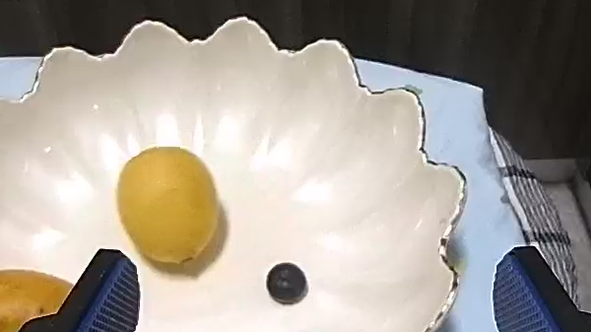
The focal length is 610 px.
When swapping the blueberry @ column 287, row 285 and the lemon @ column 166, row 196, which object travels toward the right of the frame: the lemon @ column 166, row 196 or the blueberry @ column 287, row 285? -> the lemon
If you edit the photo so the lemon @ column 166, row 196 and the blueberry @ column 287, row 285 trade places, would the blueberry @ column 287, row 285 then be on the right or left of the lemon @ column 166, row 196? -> left
